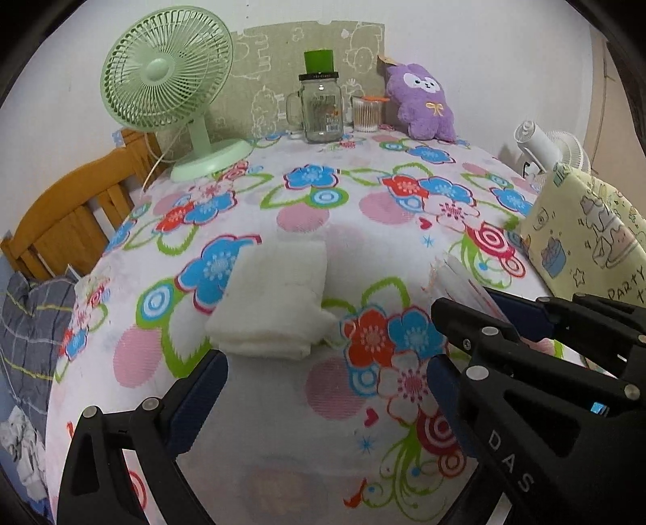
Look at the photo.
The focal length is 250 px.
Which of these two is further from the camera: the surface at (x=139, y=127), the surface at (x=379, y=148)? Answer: the surface at (x=379, y=148)
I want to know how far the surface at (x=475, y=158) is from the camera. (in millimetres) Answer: 363 millimetres
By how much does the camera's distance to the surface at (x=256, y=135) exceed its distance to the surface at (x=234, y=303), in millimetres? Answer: 348 millimetres
